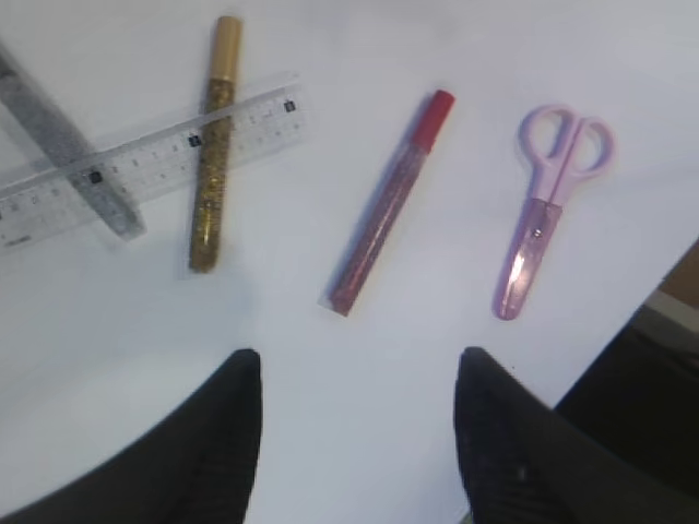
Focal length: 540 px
Should the gripper move down or up in the image if it needs to close in on the silver glue pen located at (64, 147)?
A) down B) up
Answer:
B
Taking the silver glue pen located at (64, 147) as the fixed target, in which direction, right or left, must the red glue pen located at (387, 203) travel within the frame?
A) left B) right
Answer:
A
Advancing 10 centimetres: do the gripper fingertips stop short of the silver glue pen located at (64, 147)?
A) Yes B) No
Answer:
A
